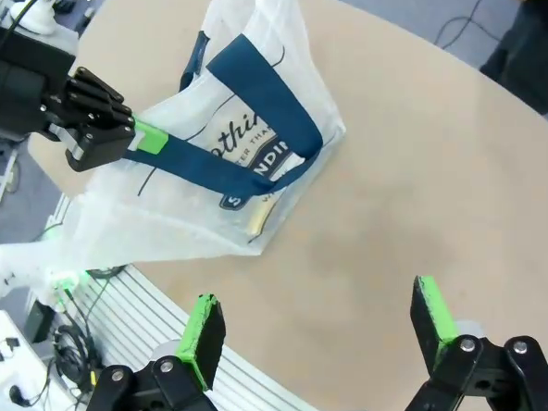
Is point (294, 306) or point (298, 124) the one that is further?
point (294, 306)

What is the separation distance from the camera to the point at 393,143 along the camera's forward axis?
1.598 ft

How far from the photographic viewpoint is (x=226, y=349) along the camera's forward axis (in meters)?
0.529

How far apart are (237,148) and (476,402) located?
0.556m

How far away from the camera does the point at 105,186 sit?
30.1 centimetres

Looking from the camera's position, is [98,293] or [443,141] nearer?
[443,141]

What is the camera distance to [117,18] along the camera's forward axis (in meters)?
0.633

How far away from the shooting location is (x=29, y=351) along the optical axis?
72.7 centimetres

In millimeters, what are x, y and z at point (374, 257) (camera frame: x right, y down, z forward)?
(150, 78, 485)

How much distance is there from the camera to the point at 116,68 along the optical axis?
618mm

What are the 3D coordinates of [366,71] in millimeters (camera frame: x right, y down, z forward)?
(148, -216, 502)

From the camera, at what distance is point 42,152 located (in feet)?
2.127

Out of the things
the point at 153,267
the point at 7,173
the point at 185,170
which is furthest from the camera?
the point at 7,173

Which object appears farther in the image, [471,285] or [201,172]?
[471,285]

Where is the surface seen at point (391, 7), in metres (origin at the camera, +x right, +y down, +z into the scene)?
(0.554, -0.945, 1.350)

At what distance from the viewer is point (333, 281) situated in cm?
49.7

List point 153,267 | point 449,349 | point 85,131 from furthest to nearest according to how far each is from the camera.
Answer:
point 153,267, point 85,131, point 449,349

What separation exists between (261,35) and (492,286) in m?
0.478

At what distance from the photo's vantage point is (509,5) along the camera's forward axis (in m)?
1.198

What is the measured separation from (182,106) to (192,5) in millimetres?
456

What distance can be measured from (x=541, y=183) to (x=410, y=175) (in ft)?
0.772

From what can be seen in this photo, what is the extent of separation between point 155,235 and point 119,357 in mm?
574

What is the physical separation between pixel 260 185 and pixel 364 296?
0.237 m
